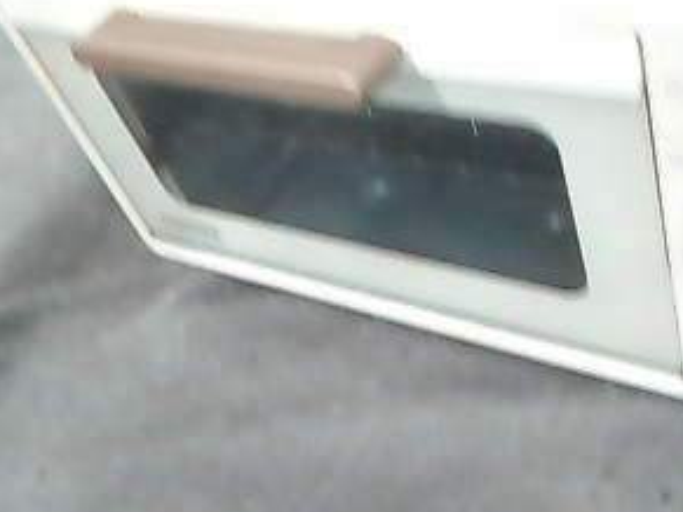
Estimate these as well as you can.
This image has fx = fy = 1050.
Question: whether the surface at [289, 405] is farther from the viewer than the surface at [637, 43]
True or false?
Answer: true

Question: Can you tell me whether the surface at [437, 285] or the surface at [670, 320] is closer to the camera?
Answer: surface at [670, 320]

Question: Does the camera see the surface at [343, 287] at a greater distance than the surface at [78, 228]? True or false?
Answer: false

